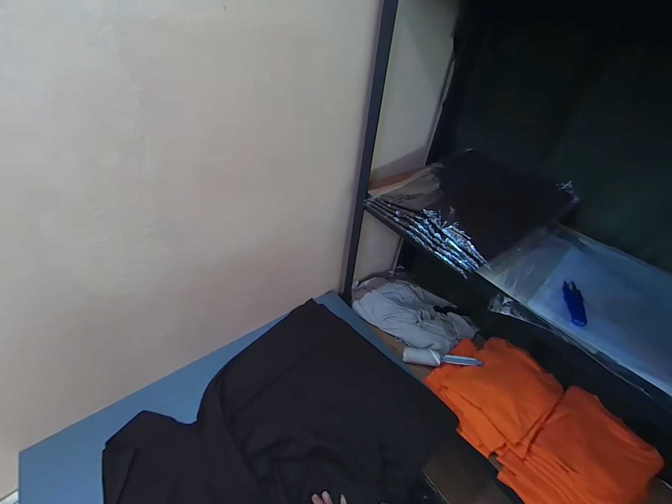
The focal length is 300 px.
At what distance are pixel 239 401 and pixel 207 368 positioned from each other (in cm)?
14.0

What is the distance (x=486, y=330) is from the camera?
101.6 cm

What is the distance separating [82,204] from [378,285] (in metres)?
0.876

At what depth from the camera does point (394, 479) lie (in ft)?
2.047

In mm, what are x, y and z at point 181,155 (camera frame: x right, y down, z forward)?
(-258, -161, 492)

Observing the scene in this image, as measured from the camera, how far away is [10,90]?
33.1 cm

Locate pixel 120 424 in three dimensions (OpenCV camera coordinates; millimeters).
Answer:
(-479, 384, 658)

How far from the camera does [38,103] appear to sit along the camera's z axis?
1.151 feet

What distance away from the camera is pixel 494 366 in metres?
0.823

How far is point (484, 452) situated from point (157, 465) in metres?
0.735

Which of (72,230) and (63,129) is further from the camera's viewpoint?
(72,230)

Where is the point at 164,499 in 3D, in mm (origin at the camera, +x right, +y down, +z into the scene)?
(-337, 485, 578)

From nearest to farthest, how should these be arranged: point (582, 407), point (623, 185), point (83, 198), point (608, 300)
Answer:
point (83, 198) → point (608, 300) → point (623, 185) → point (582, 407)

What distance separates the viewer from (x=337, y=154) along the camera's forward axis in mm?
706

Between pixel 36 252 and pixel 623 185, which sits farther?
pixel 623 185

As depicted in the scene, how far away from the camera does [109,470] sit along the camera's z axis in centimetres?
59.5

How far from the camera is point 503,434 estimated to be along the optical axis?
2.304ft

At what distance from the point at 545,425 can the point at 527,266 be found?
1.431 ft

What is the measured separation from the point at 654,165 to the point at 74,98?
86.0 centimetres

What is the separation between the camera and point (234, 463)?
0.616 metres

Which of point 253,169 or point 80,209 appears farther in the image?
point 253,169

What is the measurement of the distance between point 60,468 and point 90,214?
53.5 cm

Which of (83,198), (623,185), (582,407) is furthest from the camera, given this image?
(582,407)
